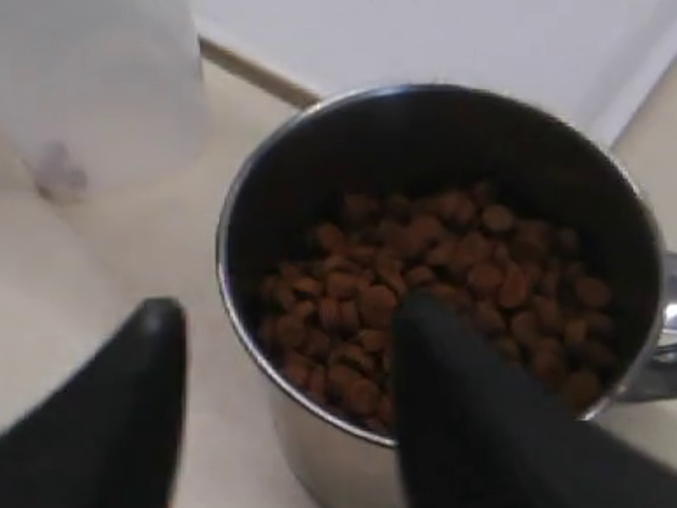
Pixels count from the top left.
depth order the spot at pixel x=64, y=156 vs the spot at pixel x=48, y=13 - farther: The spot at pixel x=64, y=156.
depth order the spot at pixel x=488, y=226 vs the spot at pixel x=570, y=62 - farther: The spot at pixel x=570, y=62.
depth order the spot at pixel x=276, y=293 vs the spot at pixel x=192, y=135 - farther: The spot at pixel x=192, y=135.
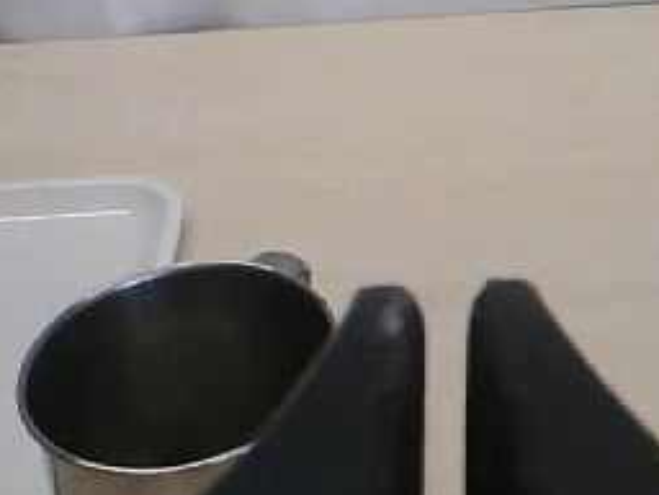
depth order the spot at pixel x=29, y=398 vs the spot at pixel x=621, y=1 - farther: The spot at pixel x=621, y=1.
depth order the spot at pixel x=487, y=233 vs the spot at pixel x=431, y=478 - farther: The spot at pixel x=487, y=233.
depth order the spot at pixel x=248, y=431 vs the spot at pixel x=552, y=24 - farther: The spot at pixel x=552, y=24.
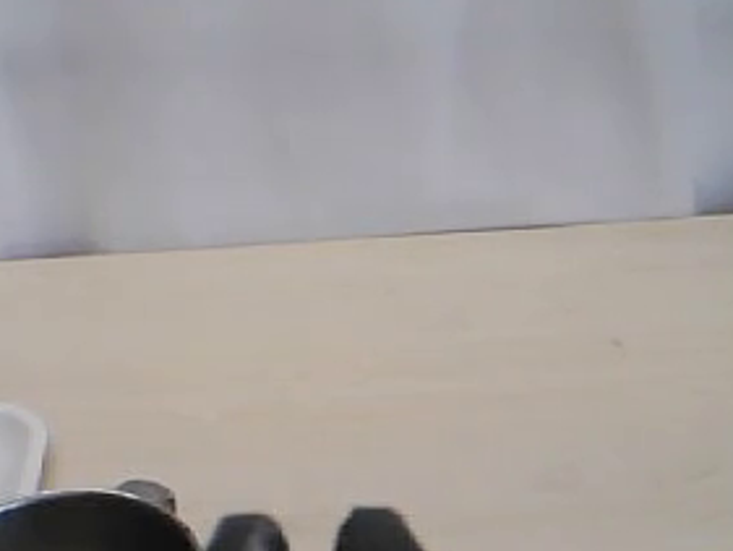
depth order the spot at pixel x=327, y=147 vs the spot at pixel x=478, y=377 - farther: The spot at pixel x=327, y=147.
